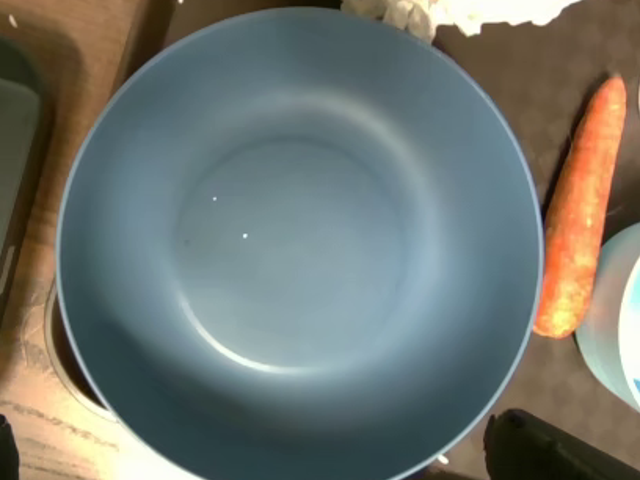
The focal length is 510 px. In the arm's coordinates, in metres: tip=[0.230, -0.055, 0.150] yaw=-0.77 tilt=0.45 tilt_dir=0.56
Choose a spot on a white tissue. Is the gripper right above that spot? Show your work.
White tissue: pixel (421, 2)
Where the gripper would land: (209, 320)
Gap right in the picture ~ 0.096 m
Gap up in the picture ~ 0.151 m
Picture right, in the arm's axes = (cos(yaw), sin(yaw)) = (cos(-0.77), sin(-0.77)) = (0.718, -0.696)
Picture up, in the arm's axes = (-sin(yaw), cos(yaw)) = (0.696, 0.718)
Move = gap right * picture right + gap up * picture up = 0.096 * (0.718, -0.696) + 0.151 * (0.696, 0.718) = (0.174, 0.042) m
New position = tip + move = (0.230, -0.055) + (0.174, 0.042) = (0.404, -0.013) m
Length of the move = sqrt(0.174**2 + 0.042**2) = 0.179 m
Lined up (within 0.02 m)? 0.179 >= 0.02, so no
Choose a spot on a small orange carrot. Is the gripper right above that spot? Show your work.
Small orange carrot: pixel (574, 225)
Where the gripper would land: (209, 320)
Gap right in the picture ~ 0.174 m
Gap up in the picture ~ 0.049 m
Picture right, in the arm's axes = (cos(yaw), sin(yaw)) = (cos(-0.77), sin(-0.77)) = (0.718, -0.696)
Picture up, in the arm's axes = (-sin(yaw), cos(yaw)) = (0.696, 0.718)
Move = gap right * picture right + gap up * picture up = 0.174 * (0.718, -0.696) + 0.049 * (0.696, 0.718) = (0.159, -0.086) m
New position = tip + move = (0.230, -0.055) + (0.159, -0.086) = (0.389, -0.141) m
Length of the move = sqrt(0.159**2 + (-0.086)**2) = 0.181 m
Lined up (within 0.02 m)? 0.181 >= 0.02, so no
